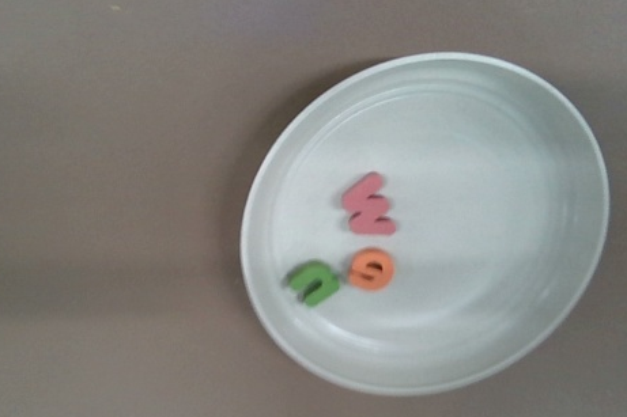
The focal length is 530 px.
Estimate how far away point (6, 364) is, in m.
0.33
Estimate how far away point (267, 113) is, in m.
0.27
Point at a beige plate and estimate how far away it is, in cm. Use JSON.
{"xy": [540, 317], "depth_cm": 31.9}
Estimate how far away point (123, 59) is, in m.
0.25
